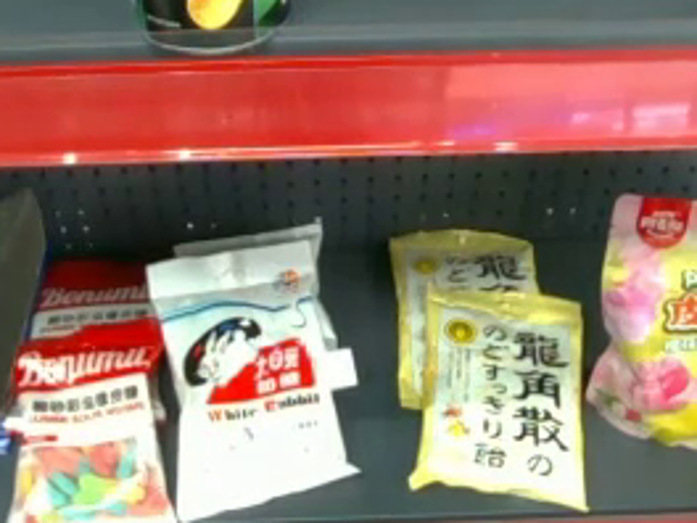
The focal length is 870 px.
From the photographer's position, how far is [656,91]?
0.360 m

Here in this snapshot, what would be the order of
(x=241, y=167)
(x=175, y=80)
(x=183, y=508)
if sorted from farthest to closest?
1. (x=241, y=167)
2. (x=183, y=508)
3. (x=175, y=80)

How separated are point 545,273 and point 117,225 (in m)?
0.411

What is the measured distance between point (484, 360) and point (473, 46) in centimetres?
43.1

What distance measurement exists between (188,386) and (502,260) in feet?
1.049

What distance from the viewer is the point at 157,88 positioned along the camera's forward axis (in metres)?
0.339

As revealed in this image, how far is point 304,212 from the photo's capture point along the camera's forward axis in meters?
0.831

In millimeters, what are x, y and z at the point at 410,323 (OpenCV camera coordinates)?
(54, 55, 773)

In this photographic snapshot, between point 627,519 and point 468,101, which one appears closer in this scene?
point 468,101

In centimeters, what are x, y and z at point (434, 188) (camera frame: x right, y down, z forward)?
(8.0, -6.8, 82.7)

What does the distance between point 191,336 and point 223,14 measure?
430mm

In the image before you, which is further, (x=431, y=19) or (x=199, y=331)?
(x=199, y=331)

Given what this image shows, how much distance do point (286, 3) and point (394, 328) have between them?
47.8cm

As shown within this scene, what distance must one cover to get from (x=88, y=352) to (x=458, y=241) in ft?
1.176

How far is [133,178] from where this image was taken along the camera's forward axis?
0.794 meters

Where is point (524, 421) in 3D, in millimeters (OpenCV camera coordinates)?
(139, 128, 705)

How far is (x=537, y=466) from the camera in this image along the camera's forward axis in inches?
26.90

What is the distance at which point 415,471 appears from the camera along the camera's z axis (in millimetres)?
689

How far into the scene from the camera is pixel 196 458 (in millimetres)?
674

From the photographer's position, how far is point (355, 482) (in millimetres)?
681

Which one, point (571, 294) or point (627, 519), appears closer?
point (627, 519)

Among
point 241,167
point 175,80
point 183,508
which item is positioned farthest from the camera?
point 241,167

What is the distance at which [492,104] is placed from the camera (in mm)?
354
